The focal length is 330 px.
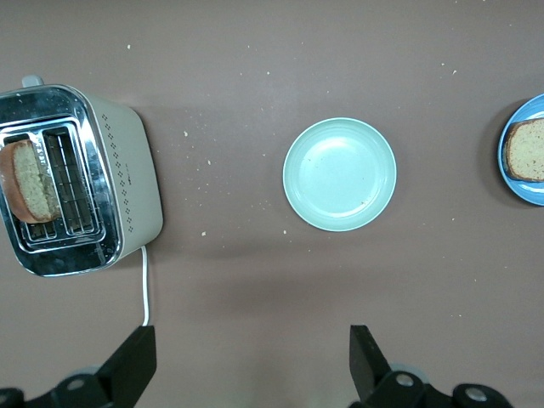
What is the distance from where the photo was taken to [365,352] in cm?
12.4

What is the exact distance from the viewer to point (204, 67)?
57.3 cm

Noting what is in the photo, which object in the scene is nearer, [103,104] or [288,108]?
[103,104]

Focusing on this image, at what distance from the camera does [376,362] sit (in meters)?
0.12

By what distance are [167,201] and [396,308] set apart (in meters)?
0.48

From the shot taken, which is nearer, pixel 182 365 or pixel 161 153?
pixel 161 153

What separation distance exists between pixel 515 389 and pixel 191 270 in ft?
2.24

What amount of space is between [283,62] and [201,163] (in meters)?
0.23

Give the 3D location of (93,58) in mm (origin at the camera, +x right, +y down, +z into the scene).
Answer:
(-319, -263, 573)

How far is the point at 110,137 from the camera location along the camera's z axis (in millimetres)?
447

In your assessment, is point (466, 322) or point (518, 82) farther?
point (466, 322)

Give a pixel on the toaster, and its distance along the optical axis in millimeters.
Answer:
(76, 184), 438 millimeters

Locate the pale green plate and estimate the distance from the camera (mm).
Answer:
(340, 174), 592 mm

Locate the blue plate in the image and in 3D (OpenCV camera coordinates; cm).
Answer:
[524,191], at (44.8, -2.9, 58.5)

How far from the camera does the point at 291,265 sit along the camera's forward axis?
0.62m

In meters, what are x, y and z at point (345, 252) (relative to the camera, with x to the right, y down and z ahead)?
(0.133, 0.083, 0.618)

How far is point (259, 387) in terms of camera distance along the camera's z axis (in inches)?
26.05

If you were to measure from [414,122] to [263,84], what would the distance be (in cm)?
27.6

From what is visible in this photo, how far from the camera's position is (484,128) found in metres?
0.58

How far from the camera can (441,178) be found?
1.955 ft
